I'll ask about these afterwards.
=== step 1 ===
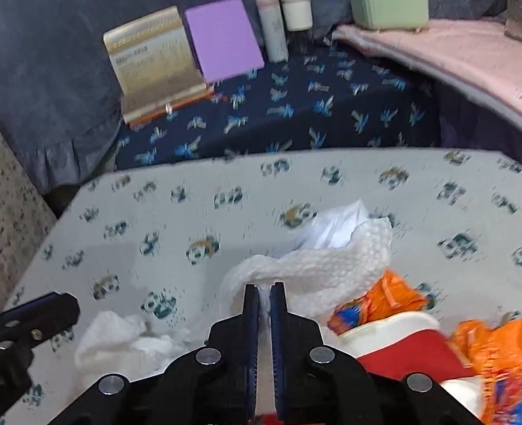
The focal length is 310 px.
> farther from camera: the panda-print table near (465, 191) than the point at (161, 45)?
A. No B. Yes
A
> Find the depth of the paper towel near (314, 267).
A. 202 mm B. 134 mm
B
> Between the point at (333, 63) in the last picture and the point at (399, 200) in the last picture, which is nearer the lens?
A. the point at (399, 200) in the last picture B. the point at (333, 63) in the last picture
A
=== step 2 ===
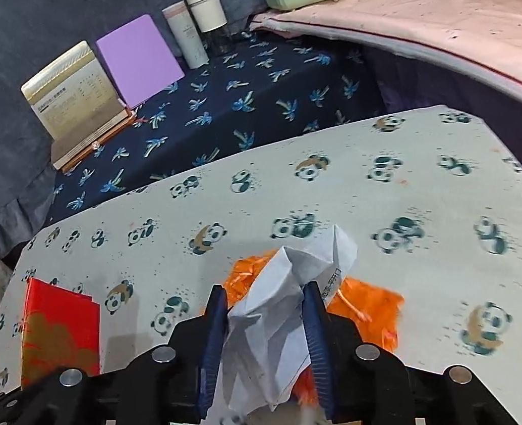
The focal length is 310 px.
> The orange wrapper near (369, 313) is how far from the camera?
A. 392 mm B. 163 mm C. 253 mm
B
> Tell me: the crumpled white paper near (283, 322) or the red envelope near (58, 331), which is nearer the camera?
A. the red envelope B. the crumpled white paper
B
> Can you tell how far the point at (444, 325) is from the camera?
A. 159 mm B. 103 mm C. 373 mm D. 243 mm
A
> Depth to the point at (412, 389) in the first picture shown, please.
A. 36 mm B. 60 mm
B
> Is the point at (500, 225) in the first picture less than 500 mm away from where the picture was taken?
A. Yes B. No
A
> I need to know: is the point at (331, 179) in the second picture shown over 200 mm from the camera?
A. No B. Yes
B
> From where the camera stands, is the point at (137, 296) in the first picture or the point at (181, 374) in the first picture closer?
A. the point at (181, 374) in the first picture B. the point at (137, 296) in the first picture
A
